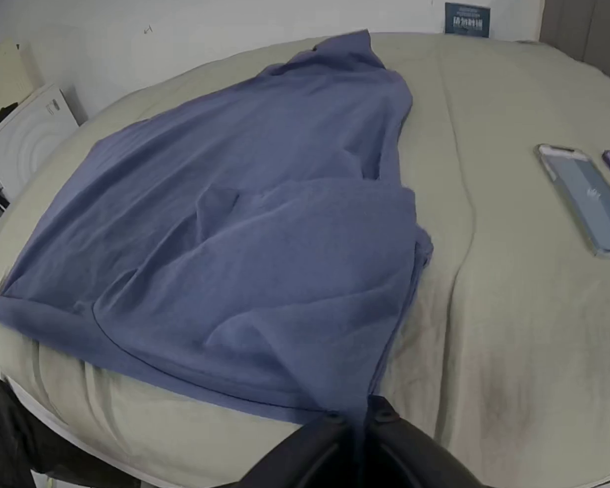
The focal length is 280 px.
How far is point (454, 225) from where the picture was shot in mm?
167

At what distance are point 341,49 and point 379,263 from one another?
37.1 cm

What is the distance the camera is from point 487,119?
24.7 centimetres

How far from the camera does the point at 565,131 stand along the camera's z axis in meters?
0.216

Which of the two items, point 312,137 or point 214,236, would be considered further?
point 312,137

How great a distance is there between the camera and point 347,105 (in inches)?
11.63

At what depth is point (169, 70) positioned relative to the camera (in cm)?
108.1

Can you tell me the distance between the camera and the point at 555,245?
0.138 metres

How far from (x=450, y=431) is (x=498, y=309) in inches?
2.83

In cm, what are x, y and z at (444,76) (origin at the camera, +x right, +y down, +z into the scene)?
(19.1, -25.9, 34.0)

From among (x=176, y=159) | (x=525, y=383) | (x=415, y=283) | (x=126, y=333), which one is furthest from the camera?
(x=176, y=159)

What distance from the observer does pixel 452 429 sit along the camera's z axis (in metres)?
0.096

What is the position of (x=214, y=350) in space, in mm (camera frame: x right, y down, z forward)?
(-56, 60, 155)

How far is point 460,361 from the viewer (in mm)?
115

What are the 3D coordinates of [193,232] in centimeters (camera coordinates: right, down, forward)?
(-9.2, -1.1, 22.2)

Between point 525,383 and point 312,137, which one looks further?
point 312,137

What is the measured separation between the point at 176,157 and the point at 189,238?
0.502ft

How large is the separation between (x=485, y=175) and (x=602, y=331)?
148 millimetres

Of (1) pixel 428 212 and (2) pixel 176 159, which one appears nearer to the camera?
(1) pixel 428 212

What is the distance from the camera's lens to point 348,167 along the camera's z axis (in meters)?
0.221

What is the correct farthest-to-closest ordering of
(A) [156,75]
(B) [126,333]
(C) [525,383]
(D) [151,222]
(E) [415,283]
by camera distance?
(A) [156,75] → (D) [151,222] → (B) [126,333] → (E) [415,283] → (C) [525,383]

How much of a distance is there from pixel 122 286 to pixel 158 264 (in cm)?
4.1

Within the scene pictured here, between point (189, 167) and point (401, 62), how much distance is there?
38.1cm
